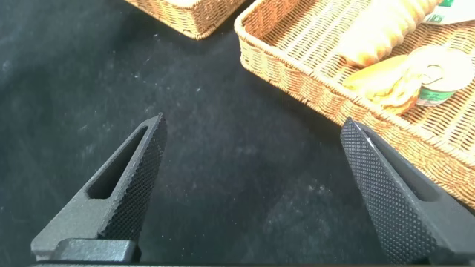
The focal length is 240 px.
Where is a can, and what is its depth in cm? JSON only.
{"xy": [442, 63], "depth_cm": 27.0}
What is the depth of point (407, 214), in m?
0.08
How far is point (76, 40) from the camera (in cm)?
46.0
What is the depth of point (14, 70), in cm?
44.4
